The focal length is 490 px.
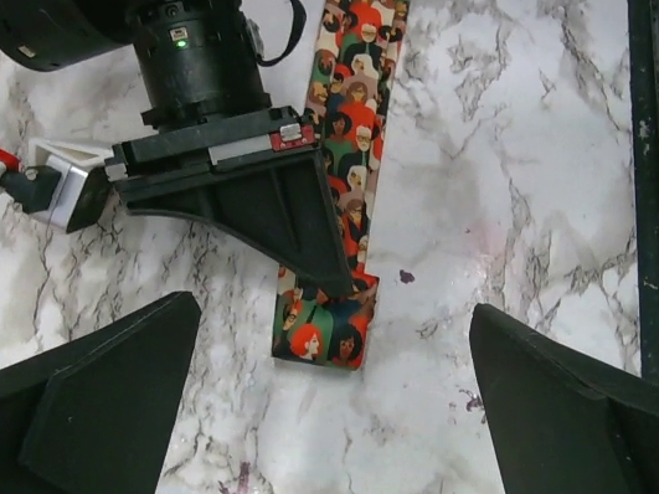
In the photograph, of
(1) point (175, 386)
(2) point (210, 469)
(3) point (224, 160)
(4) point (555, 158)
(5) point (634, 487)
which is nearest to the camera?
(5) point (634, 487)

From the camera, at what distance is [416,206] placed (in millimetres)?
304

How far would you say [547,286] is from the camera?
0.28m

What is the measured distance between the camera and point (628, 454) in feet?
0.20

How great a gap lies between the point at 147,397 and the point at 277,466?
0.500 feet

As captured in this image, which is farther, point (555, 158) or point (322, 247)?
point (555, 158)

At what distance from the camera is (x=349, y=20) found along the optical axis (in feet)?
1.14

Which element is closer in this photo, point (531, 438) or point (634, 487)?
point (634, 487)

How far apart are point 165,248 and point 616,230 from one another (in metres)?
0.28

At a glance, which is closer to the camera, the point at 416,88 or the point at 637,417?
the point at 637,417

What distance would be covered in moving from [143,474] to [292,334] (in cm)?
14.2

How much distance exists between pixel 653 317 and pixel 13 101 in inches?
16.96

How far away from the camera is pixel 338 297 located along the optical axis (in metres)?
0.26

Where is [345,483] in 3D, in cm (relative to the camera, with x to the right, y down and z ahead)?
(0.8, 12.1, 24.5)

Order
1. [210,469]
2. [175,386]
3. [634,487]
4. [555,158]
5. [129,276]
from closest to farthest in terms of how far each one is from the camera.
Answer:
[634,487]
[175,386]
[210,469]
[129,276]
[555,158]

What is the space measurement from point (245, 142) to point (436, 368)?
0.16 m

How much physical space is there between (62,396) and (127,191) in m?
0.17

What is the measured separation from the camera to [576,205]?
0.30 meters

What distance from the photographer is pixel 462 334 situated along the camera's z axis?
0.899ft

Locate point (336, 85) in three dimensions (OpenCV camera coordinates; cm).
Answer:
(0.5, -10.8, 32.6)

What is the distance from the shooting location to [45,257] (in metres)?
0.29

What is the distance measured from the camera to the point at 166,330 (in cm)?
12.9

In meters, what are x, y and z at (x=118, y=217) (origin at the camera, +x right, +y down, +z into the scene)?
(-0.128, -0.018, 0.299)
